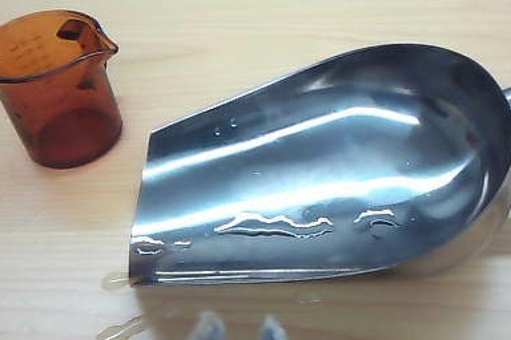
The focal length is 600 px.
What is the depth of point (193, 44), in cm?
39.0
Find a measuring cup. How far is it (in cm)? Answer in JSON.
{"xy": [64, 85], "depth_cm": 28.1}
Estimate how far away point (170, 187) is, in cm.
27.5
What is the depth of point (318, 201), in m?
0.268
